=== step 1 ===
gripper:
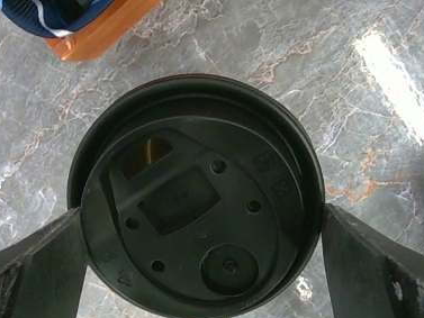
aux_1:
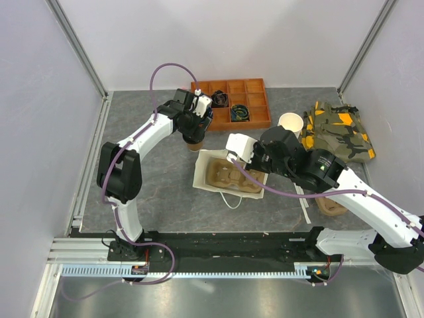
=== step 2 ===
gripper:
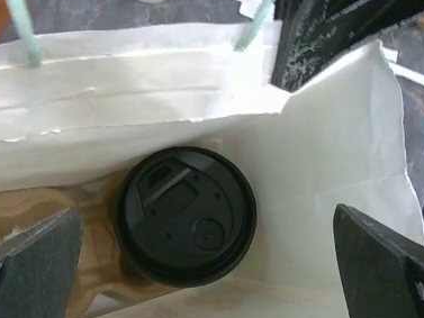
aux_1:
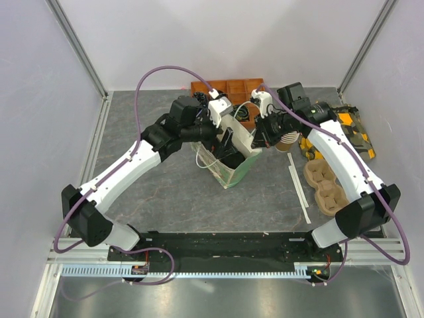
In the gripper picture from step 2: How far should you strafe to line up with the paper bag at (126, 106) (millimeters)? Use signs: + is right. -32
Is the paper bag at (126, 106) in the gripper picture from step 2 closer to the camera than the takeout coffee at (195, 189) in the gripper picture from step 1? no
